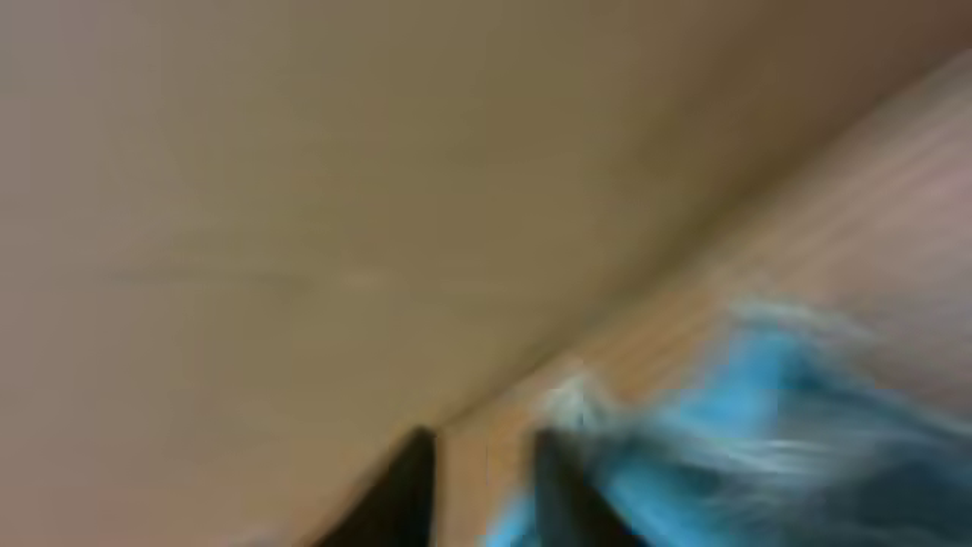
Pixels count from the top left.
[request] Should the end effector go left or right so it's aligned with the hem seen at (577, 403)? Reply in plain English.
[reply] For the hem seen at (577, 403), it's right.
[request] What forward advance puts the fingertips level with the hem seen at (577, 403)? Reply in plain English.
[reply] That'd be 14.4 centimetres.
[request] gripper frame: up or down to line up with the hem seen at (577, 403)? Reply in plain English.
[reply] It's down in the gripper's frame.
